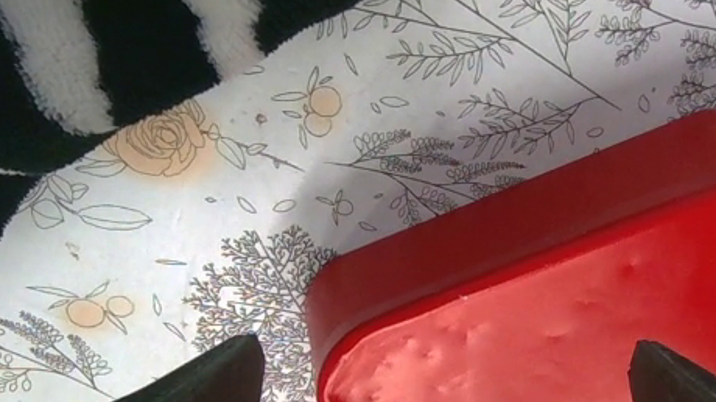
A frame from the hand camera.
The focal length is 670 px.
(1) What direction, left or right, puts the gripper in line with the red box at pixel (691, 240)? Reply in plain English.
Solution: Right, judging by the image.
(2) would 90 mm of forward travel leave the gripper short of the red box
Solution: No.
